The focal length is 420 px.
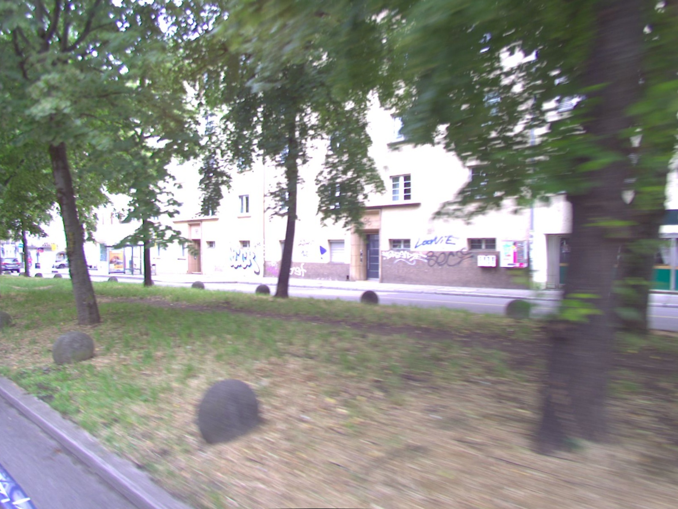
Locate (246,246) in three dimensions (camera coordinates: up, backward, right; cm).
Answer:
(56, -2854, -629)

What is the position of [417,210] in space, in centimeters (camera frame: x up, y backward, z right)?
(200, -2002, 367)

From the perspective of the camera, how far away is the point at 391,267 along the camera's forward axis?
20.9 meters

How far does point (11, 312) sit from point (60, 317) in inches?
108

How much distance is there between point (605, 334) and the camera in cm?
610

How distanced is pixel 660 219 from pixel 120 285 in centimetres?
1701

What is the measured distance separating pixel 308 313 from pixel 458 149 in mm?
4338

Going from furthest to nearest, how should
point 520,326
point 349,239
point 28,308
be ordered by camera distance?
point 349,239
point 28,308
point 520,326

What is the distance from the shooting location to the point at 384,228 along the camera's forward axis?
21182mm

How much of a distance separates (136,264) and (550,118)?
4019 centimetres

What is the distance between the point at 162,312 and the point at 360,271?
15314mm

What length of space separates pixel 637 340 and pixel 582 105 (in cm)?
422

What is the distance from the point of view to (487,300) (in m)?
13.6

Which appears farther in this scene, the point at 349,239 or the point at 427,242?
the point at 349,239

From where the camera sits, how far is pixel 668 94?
2.16 metres

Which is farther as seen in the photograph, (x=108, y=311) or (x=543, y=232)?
(x=543, y=232)

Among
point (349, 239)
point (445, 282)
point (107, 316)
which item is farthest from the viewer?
point (349, 239)

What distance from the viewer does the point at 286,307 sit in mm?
8641

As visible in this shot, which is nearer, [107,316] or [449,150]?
[449,150]

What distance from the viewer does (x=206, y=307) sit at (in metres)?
9.68

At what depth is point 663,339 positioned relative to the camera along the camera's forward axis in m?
5.82

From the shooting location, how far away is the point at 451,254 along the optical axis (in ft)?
62.3

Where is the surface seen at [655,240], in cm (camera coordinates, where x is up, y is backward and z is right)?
(20, -633, 460)
